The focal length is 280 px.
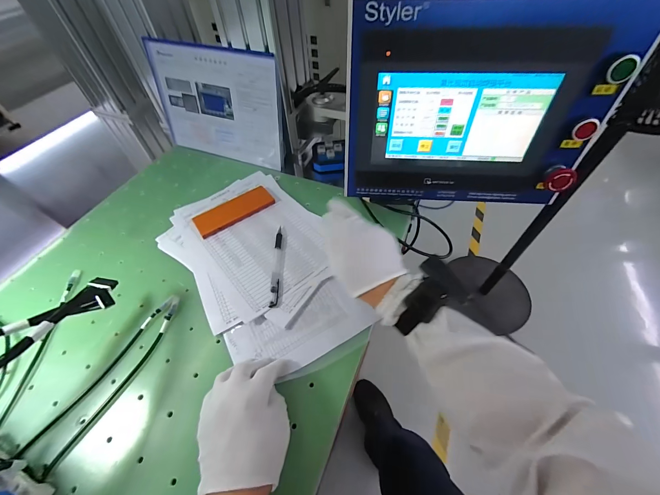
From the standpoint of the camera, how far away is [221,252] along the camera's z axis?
0.501m

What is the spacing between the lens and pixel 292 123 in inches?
23.87

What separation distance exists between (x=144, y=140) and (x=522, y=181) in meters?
0.992

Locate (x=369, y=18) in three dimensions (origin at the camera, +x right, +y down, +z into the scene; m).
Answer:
(0.044, -0.259, 0.320)

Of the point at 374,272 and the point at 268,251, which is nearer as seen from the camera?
the point at 374,272

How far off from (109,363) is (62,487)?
0.135 meters

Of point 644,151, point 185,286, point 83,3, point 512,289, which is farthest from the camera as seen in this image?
point 644,151

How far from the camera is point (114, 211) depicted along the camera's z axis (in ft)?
1.850

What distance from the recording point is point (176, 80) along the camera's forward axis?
59.7 centimetres

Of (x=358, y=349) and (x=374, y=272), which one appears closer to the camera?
(x=374, y=272)

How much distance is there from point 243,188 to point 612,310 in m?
2.244

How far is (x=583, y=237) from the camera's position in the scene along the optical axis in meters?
1.775

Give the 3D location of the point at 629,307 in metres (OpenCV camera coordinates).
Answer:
(1.743, 0.349, 1.651)

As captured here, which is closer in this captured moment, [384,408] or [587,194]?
[384,408]

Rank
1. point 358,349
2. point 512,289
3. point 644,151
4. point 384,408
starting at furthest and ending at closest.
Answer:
1. point 644,151
2. point 512,289
3. point 384,408
4. point 358,349

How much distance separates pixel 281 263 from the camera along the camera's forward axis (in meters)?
0.479

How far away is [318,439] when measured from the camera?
0.343 metres

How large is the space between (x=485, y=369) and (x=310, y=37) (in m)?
0.827

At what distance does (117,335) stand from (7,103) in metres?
2.101

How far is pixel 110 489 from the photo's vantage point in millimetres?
321

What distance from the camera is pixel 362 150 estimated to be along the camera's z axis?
429 mm

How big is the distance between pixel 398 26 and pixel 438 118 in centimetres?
12.4

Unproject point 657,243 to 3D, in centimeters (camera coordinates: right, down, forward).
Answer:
(167.6, -1.9, 145.0)
